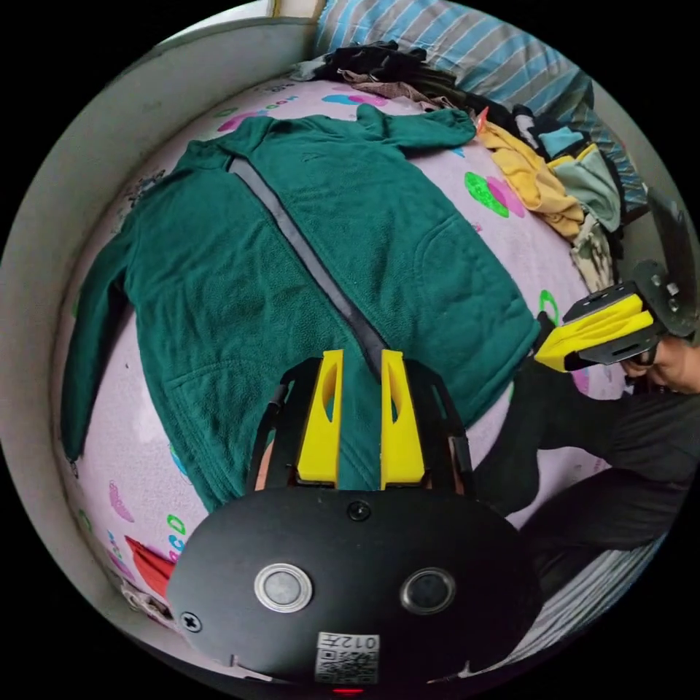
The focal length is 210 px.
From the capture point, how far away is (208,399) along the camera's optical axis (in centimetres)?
20.6

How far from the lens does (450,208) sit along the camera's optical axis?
26.8cm

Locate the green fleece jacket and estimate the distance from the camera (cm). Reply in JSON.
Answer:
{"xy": [291, 254], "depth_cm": 23.9}

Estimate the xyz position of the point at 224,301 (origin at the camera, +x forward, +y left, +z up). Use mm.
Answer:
(220, 159, 69)

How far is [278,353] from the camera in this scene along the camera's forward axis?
223mm

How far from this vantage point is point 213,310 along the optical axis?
21.6cm

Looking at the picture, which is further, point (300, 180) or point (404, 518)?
point (300, 180)

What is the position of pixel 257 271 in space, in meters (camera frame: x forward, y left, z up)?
(0.232, 0.123, 0.109)

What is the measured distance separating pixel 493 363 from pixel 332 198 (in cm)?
34.2

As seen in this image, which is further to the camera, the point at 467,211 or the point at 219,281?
the point at 467,211

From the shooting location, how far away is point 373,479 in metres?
0.214

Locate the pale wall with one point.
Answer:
(65, 218)

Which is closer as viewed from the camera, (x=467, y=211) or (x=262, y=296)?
(x=262, y=296)

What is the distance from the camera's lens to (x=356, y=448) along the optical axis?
218mm

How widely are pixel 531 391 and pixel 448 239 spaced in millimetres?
273

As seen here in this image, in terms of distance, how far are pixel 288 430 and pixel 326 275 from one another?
8.46 inches

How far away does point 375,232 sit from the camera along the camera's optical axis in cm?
25.6

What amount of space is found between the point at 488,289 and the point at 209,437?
43.6cm

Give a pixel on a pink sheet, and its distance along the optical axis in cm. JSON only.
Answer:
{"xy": [510, 240], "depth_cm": 32.2}

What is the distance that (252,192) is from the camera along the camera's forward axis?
9.44 inches
